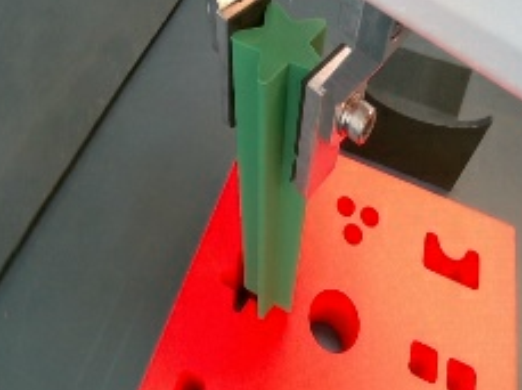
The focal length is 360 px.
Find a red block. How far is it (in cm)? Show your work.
Location: (413, 388)
Endpoints: (167, 328), (516, 328)
Size in the image = 516 - 167 = 349 px
True size ≈ 24.1 cm
Depth = focal length · true size / size in the image = 360 · 24.1 / 349 = 24.9 cm
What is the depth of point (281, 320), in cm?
24.7
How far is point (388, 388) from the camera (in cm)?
22.9
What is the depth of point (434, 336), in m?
0.243
